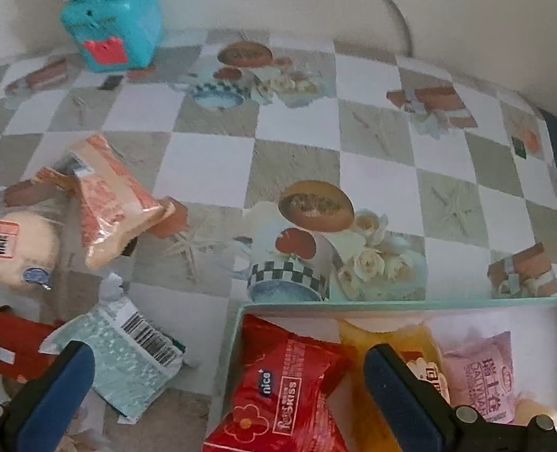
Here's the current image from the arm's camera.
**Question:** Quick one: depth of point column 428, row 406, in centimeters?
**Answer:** The camera is 7.0 centimeters from point column 428, row 406.

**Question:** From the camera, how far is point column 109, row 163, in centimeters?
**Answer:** 19.2 centimeters or so.

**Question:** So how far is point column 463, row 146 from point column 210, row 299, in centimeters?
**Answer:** My estimate is 26.1 centimeters.

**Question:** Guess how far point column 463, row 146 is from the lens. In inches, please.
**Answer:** I'd estimate 10.5 inches.

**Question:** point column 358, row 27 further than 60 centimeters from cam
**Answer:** no

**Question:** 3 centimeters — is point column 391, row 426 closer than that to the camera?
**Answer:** no

